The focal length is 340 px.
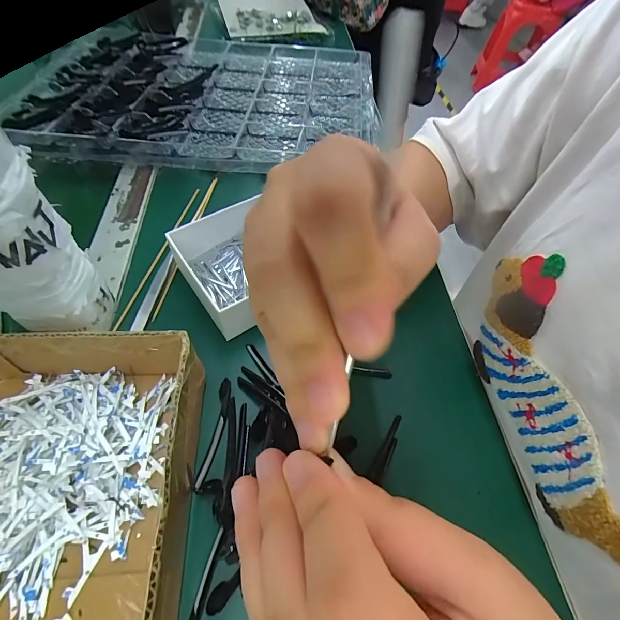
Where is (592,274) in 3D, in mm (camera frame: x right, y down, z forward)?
(147, -19, 179)

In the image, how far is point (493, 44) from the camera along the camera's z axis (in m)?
2.084

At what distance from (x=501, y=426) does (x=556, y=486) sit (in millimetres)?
57

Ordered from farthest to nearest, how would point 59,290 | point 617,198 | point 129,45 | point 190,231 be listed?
1. point 129,45
2. point 190,231
3. point 59,290
4. point 617,198

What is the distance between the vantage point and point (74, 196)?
415 mm

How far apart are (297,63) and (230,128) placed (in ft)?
0.723

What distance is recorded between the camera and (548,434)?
0.210m

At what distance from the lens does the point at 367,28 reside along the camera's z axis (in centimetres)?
71.9

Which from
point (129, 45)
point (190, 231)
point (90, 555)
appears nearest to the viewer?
point (90, 555)

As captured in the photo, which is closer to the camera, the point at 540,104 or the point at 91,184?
the point at 540,104

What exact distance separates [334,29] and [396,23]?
188 millimetres

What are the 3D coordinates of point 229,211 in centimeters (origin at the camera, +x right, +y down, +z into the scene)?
(-7.4, -9.0, 30.6)

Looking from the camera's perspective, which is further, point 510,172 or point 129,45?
point 129,45

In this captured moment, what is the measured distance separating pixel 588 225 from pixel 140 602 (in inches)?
12.30

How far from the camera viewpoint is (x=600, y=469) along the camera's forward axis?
0.176 metres

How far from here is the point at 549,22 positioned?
73.40 inches

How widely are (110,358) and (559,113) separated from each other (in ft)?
1.059

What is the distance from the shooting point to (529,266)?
0.683 ft

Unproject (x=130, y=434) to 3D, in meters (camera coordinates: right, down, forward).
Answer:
(-0.117, 0.080, 0.221)

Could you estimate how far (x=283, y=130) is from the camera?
0.418 metres

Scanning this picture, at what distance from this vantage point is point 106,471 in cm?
20.9

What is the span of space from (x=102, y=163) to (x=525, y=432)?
0.484m
